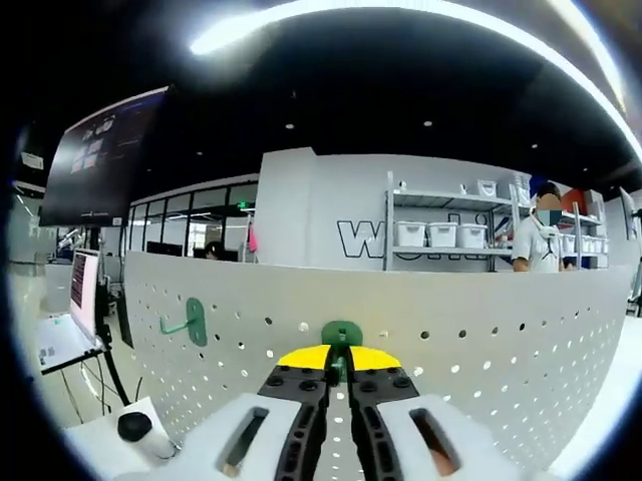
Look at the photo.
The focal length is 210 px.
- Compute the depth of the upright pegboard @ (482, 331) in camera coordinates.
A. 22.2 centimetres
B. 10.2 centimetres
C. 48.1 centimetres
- B.
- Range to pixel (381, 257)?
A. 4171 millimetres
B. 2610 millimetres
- B.
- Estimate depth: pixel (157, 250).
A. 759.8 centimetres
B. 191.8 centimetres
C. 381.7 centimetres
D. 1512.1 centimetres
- B.
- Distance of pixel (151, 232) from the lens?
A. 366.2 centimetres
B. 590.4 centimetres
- A.
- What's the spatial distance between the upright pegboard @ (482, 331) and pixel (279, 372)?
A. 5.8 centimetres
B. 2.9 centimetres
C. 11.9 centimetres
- C.
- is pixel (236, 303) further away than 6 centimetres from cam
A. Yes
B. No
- A.
